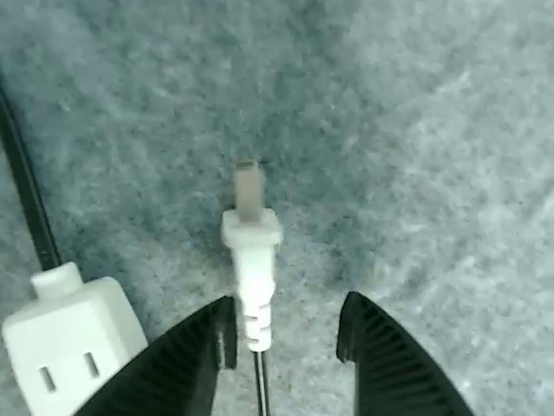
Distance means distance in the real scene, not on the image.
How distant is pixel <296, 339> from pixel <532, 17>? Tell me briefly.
Somewhere around 116 mm.
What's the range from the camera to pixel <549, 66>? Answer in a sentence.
The depth is 133 mm.
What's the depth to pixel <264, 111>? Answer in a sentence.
It's about 125 mm away.
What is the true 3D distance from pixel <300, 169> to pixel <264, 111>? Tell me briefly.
19 mm
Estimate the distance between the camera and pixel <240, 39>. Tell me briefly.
121 mm or so.
